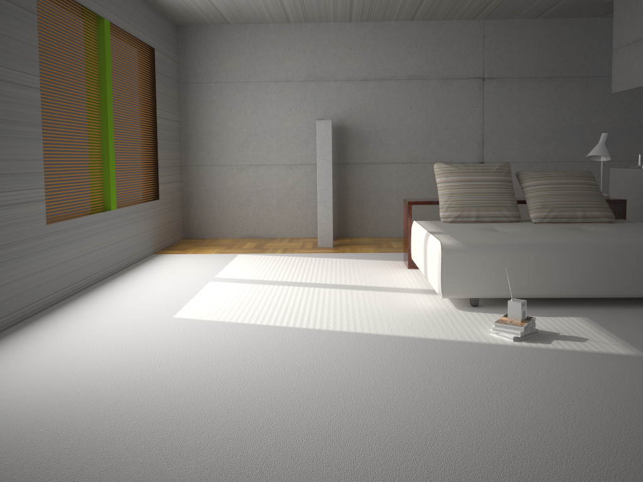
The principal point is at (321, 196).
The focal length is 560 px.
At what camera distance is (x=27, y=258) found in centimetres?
415

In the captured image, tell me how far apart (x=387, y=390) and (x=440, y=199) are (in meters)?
3.10

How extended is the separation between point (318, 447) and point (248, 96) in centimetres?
650

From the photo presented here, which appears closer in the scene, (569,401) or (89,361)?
(569,401)

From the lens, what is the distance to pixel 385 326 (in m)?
3.85

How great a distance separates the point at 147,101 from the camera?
7.47 m

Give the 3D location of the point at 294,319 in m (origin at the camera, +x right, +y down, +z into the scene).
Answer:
(-0.19, 0.90, 4.04)

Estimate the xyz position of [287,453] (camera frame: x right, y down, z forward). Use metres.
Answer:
(-0.14, 1.02, 2.20)

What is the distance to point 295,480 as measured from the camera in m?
2.02

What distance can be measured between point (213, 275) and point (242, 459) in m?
3.58

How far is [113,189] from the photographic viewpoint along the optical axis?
226 inches

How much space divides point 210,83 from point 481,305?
5.39 metres

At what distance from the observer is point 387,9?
24.2 ft

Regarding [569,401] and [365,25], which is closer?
[569,401]

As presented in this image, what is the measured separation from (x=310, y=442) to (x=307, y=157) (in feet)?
20.1

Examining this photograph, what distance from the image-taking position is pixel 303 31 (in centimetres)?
807

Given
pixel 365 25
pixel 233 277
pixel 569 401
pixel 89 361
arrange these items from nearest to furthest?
pixel 569 401, pixel 89 361, pixel 233 277, pixel 365 25

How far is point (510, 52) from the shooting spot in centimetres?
800

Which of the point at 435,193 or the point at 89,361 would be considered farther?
the point at 435,193

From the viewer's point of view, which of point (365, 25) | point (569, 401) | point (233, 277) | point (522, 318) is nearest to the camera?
point (569, 401)

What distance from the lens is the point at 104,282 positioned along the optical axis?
538cm

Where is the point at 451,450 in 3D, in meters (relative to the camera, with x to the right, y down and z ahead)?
(0.52, 1.01, 2.21)

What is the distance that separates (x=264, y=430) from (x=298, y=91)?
629 centimetres
